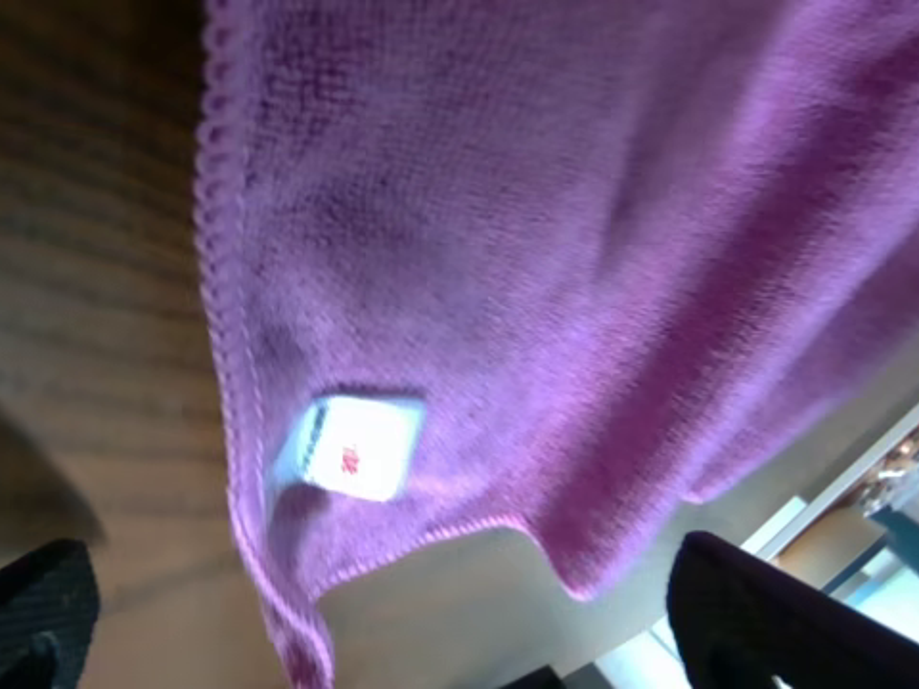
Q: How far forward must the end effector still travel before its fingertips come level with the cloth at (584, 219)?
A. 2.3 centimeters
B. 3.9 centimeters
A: B
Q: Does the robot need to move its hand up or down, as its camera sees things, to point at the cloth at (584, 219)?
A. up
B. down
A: A
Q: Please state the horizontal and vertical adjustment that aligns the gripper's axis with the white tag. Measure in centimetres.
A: Left by 0.3 centimeters, up by 0.7 centimeters
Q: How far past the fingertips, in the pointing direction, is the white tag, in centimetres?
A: 2.0 centimeters
